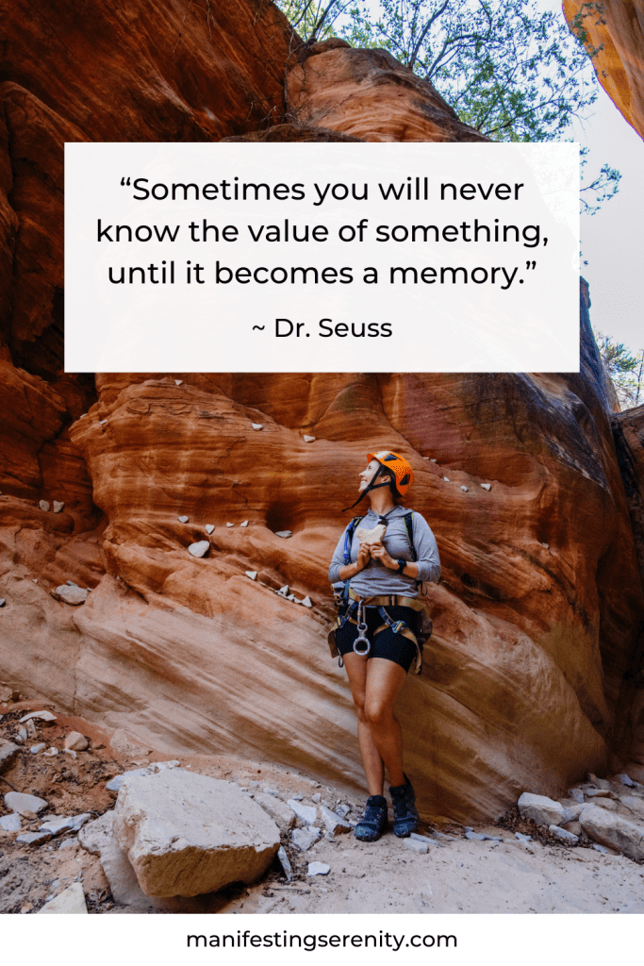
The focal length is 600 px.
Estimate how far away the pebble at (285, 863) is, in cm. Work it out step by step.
Endpoints: (279, 847), (291, 879)
Actual span ≈ 18.0 cm
Apparent span = √((291 − 279)² + (879 − 847)²) = 34 px
Distance from the camera = focal length × actual span ÷ apparent span = 600 × 18.0 ÷ 34 = 317.6 cm
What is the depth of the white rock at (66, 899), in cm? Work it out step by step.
Endpoints: (38, 911), (87, 911)
Actual span ≈ 22.7 cm
Apparent span = 87 − 38 = 49 px
Distance from the camera = focal length × actual span ÷ apparent span = 600 × 22.7 ÷ 49 = 278.0 cm
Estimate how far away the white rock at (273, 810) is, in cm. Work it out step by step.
Endpoints: (255, 793), (288, 834)
Actual span ≈ 31.7 cm
Apparent span = √((288 − 255)² + (834 − 793)²) = 53 px
Distance from the camera = focal length × actual span ÷ apparent span = 600 × 31.7 ÷ 53 = 358.9 cm
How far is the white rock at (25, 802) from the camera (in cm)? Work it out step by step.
Endpoints: (4, 797), (47, 807)
Actual span ≈ 25.8 cm
Apparent span = √((47 − 4)² + (807 − 797)²) = 44 px
Distance from the camera = focal length × actual span ÷ apparent span = 600 × 25.8 ÷ 44 = 351.8 cm
